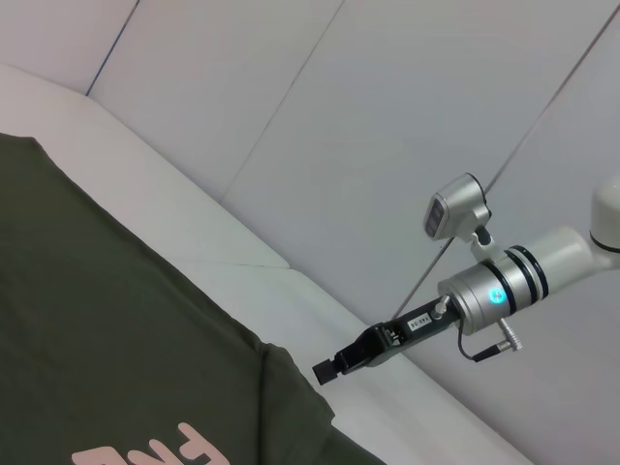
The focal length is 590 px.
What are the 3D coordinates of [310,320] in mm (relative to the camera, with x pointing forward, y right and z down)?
(777, 9, 111)

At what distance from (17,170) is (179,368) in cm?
31.1

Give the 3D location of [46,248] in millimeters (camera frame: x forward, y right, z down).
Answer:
(514, -222, 11)

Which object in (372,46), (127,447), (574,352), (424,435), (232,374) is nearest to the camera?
(127,447)

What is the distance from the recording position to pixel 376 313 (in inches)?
35.90

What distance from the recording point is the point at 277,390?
1.692 ft

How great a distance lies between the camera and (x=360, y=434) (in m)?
0.560

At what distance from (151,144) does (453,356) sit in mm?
668

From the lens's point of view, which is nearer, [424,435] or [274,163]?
[424,435]

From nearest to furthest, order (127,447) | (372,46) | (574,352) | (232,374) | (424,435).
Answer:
(127,447) < (232,374) < (424,435) < (574,352) < (372,46)

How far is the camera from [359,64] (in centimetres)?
94.8

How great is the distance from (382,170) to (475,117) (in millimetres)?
157

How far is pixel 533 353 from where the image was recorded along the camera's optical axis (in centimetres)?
81.2

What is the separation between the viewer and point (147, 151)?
1.067 metres

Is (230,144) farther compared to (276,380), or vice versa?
(230,144)

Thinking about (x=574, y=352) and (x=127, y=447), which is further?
(x=574, y=352)

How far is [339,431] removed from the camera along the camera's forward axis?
0.508m

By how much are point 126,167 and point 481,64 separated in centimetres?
54.8

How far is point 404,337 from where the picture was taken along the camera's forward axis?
547mm

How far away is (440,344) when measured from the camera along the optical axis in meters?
0.866

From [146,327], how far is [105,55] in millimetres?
825

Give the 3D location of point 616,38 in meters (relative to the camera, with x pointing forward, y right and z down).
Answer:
(0.789, 0.415, -0.263)

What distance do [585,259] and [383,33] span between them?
52.8cm
